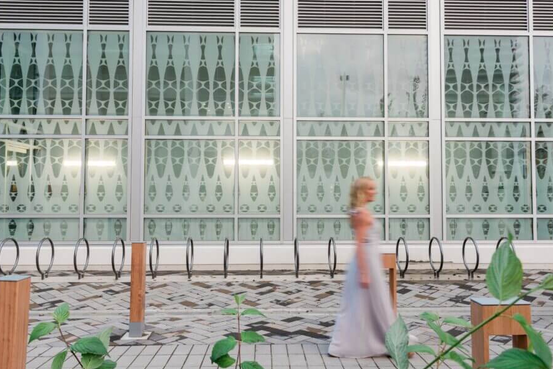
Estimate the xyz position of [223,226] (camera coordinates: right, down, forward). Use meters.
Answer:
(-1.25, 0.98, 9.81)

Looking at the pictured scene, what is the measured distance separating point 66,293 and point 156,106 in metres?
4.66

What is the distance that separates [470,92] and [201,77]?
6581mm

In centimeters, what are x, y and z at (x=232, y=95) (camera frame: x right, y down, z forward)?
(-107, -214, 995)

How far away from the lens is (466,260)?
9.62 m

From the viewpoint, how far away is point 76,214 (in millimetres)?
9650

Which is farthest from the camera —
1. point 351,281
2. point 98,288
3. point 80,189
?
point 80,189

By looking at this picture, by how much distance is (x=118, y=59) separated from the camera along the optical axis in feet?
32.4

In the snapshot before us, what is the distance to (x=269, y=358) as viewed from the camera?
170 inches

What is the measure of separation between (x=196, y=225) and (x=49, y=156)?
3.78 meters

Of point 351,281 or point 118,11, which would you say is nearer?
point 351,281

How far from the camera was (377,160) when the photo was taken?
9.97 m

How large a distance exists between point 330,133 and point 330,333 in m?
5.73

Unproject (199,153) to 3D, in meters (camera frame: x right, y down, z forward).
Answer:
(-1.83, -0.74, 9.87)

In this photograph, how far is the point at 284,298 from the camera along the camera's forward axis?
22.5 ft

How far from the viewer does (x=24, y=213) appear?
9.60m

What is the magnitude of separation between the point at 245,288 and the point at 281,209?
8.64 feet

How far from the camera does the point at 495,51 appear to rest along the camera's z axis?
32.9 ft

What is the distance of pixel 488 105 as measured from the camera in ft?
32.9

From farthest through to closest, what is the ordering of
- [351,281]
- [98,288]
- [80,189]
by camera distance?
1. [80,189]
2. [98,288]
3. [351,281]

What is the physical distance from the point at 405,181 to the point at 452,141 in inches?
60.1

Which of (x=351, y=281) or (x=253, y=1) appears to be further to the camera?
(x=253, y=1)

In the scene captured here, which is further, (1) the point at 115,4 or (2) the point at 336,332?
(1) the point at 115,4
